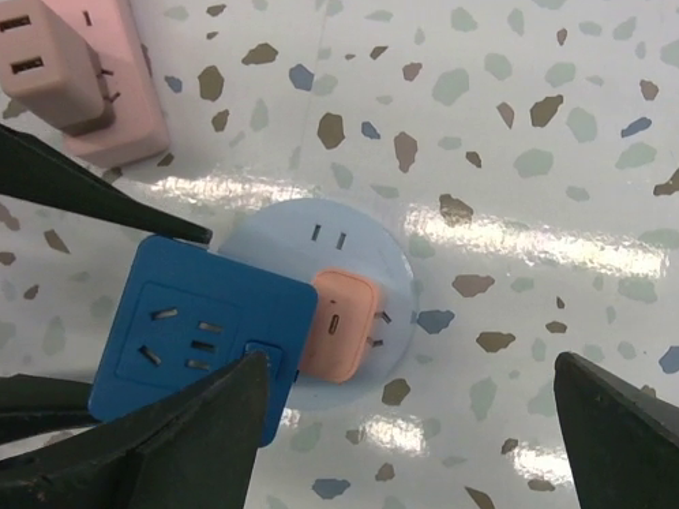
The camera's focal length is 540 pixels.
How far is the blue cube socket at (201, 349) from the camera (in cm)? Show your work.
Physical size: about 5.8 cm
Opposite edges: (113, 322), (293, 379)
Size in pixels = sqrt((293 - 113)^2 + (379 - 322)^2) = 189 px
Depth = focal length * physical size / size in pixels = 540 * 5.8 / 189 = 16.6 cm
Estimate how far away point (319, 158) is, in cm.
28.1
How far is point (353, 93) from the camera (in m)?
0.280
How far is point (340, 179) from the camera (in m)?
0.280
